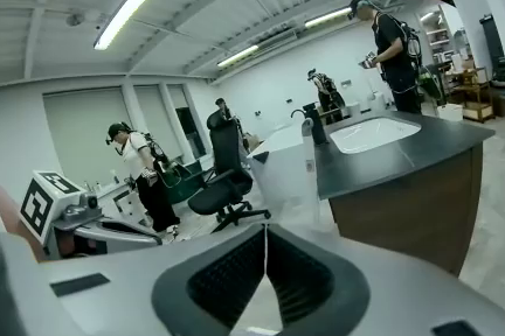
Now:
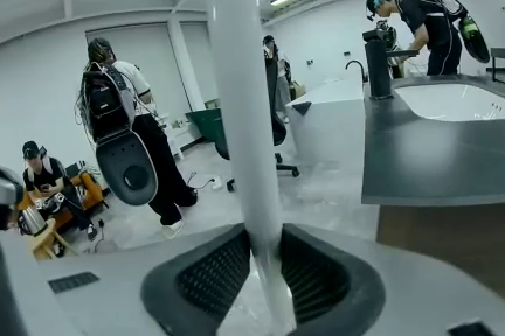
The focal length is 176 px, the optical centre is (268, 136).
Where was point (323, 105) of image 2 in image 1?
[279, 152]
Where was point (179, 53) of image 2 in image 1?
[134, 114]
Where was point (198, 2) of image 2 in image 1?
[150, 67]
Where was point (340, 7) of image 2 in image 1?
[277, 62]
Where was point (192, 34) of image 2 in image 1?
[145, 97]
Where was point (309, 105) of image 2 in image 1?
[267, 154]
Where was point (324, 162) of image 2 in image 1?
[289, 200]
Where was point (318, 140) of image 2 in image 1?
[280, 182]
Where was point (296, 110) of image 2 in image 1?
[257, 160]
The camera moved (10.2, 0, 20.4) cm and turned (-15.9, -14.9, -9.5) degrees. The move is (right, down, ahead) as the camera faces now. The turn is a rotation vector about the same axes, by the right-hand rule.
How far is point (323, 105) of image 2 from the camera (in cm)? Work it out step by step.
In image 1: (279, 152)
Lens distortion: small
Without the rotation = (279, 152) rotated by (15.9, 14.9, 9.5) degrees = (329, 108)
Shift in x = 329 − 323 = 6 px, too small to triangulate
Depth ≈ 145.3 cm
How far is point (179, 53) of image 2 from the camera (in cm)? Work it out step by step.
In image 1: (134, 114)
Lens distortion: too large to triangulate
Depth ≈ 302.5 cm
